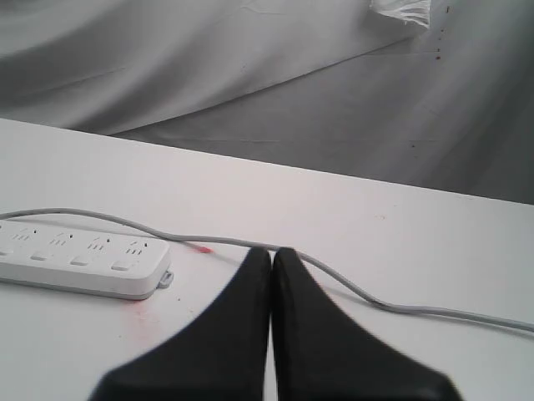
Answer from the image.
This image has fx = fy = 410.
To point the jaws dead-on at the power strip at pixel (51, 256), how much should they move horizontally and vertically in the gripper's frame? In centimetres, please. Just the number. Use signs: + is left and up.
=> [21.3, -14.1]
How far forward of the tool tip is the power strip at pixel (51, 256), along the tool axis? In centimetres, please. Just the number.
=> 26.5
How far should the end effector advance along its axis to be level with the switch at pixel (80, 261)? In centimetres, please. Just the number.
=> 26.0
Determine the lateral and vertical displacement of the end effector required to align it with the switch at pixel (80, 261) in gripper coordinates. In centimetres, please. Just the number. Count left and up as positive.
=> [18.3, -14.3]
